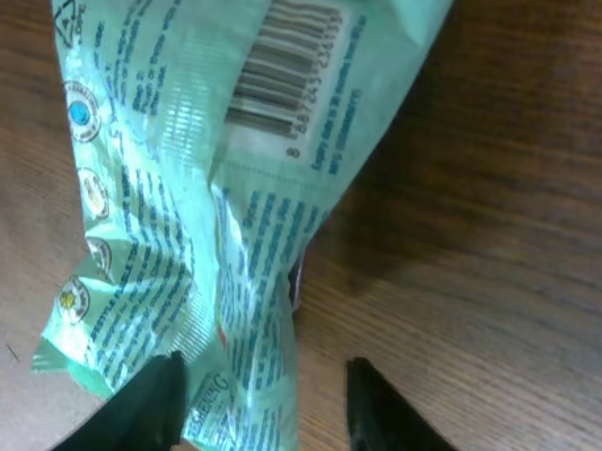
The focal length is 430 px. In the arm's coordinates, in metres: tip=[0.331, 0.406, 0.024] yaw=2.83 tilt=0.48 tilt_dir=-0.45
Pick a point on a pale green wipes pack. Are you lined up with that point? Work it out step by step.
Pale green wipes pack: at (237, 87)
Where the gripper would land: (254, 381)
Offset right in the picture ≈ -0.001 m
Offset up in the picture ≈ 0.063 m
Picture right, in the arm's axes = (cos(yaw), sin(yaw)) = (cos(2.83), sin(2.83)) = (-0.952, 0.307)
Picture up, in the arm's axes = (-sin(yaw), cos(yaw)) = (-0.307, -0.952)
Move = offset right * picture right + offset up * picture up = -0.001 * (-0.952, 0.307) + 0.063 * (-0.307, -0.952) = (-0.018, -0.060) m
New position = tip + move = (0.331, 0.406) + (-0.018, -0.060) = (0.313, 0.346) m
Length of the move = sqrt((-0.018)^2 + (-0.060)^2) = 0.063 m
Lined up (within 0.02 m)? 0.063 >= 0.02, so no
